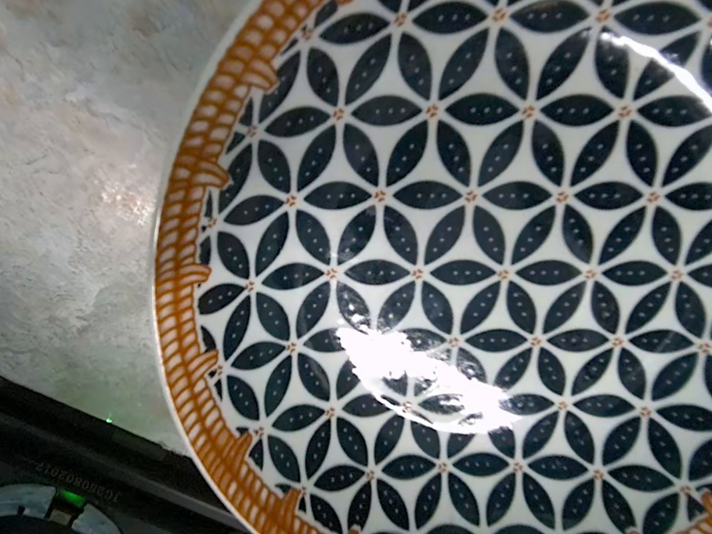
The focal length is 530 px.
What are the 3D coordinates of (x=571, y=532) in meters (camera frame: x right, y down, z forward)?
(0.071, 0.083, 0.185)

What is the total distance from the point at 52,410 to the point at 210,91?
0.484 ft

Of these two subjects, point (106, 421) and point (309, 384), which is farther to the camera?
point (106, 421)

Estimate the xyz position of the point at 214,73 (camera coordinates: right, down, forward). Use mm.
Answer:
(-30, -38, 108)

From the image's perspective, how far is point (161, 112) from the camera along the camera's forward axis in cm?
15.5

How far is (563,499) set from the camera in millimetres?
188

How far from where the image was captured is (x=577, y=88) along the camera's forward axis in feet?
0.484

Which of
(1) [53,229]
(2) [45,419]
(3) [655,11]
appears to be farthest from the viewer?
(2) [45,419]

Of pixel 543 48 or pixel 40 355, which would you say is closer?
pixel 543 48

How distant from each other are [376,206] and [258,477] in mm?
83

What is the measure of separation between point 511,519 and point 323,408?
0.075 m

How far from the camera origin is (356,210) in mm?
155

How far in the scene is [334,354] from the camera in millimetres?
171

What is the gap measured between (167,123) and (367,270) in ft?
0.244

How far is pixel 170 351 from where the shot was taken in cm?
13.2

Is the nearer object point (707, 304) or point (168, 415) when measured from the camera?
point (707, 304)

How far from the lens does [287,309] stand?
0.160 metres

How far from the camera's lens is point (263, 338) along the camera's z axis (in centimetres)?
15.7

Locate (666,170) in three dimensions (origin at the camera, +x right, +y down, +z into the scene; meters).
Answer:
(0.087, -0.026, 0.158)

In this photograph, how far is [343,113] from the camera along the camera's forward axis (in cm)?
14.1

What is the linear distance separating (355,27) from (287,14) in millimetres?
20

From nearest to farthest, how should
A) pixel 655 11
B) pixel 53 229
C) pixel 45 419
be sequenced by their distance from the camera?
pixel 655 11, pixel 53 229, pixel 45 419
